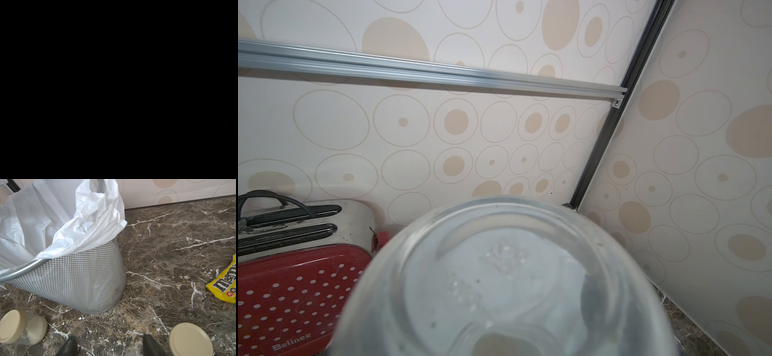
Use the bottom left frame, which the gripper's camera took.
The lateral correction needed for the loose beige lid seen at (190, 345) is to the right.
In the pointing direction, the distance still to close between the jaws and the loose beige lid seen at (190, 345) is 11.2 cm.
